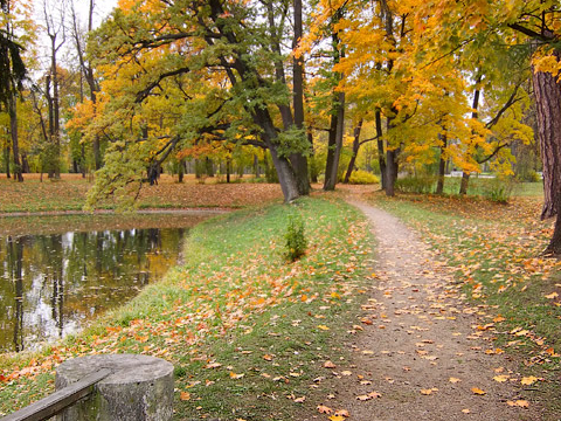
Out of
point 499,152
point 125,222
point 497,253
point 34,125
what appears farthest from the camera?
point 34,125

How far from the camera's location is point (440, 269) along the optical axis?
31.9ft

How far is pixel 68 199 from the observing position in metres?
29.7

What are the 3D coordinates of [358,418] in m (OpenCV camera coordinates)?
(0.72, 1.92, 4.61)

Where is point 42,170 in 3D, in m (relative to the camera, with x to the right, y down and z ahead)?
(-17.21, -2.74, 38.45)

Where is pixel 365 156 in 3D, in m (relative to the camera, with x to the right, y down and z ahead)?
(7.61, -4.64, 47.12)

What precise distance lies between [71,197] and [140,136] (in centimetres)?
1128

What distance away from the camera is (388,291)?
8450 mm

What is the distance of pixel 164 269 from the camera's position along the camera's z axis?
603 inches

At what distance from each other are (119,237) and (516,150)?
3304cm

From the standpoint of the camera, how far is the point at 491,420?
4.48 meters

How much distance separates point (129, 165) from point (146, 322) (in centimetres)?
1215

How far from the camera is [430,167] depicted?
34.6 metres

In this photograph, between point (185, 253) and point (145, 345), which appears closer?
point (145, 345)

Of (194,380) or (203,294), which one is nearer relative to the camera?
(194,380)

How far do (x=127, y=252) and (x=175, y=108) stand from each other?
278 inches

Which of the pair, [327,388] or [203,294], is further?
[203,294]

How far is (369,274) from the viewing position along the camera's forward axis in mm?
9482

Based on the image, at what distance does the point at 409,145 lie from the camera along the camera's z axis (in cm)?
2106

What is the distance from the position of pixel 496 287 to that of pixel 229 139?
14979mm

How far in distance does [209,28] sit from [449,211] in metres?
10.8

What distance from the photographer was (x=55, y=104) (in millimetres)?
38891

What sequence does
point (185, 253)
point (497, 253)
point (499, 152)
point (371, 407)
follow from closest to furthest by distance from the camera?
1. point (371, 407)
2. point (497, 253)
3. point (185, 253)
4. point (499, 152)
